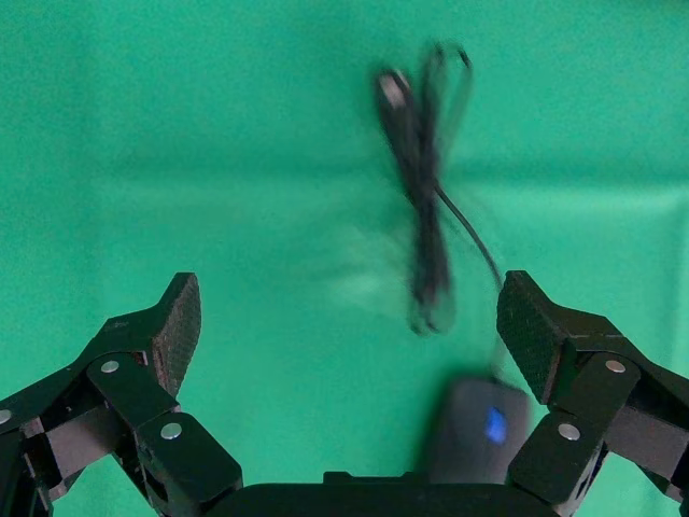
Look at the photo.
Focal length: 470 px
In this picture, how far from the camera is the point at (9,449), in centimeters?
7.5 centimeters.
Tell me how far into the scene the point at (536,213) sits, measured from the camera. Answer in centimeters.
28.5 centimeters.
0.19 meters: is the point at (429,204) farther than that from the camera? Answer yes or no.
Yes.
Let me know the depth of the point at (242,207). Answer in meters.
0.250 meters.
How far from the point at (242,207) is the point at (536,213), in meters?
0.173 meters.
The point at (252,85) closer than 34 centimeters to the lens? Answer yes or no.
Yes.
